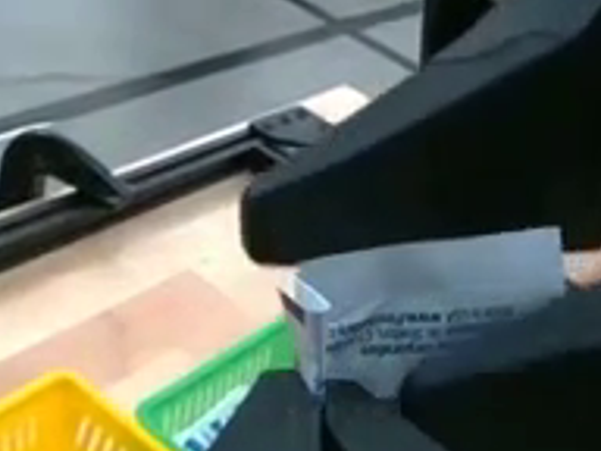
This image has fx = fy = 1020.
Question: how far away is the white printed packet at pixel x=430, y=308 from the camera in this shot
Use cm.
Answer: 11.2

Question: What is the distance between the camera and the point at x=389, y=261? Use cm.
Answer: 11.3

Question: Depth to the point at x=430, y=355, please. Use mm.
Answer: 111

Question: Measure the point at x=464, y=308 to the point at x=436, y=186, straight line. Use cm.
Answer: 3.4

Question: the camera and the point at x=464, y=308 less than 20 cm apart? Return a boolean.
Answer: true

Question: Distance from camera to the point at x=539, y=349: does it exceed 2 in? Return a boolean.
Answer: true

